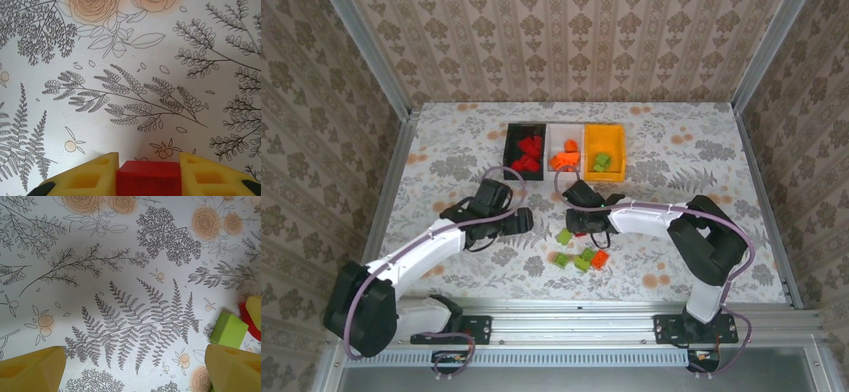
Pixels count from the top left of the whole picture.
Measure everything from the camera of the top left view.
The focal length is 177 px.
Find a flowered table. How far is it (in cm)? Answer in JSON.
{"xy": [135, 76], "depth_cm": 10.9}
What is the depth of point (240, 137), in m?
0.10
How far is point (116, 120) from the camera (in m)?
0.11
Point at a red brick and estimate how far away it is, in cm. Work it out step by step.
Position in the image: (148, 181)
Opposite edges: (116, 181), (181, 181)
Apparent size = 181 − 116 = 65 px
Real size ≈ 3.1 cm
Depth = focal length × real size / apparent size = 177 × 3.1 / 65 = 8.4 cm
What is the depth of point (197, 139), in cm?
10.2
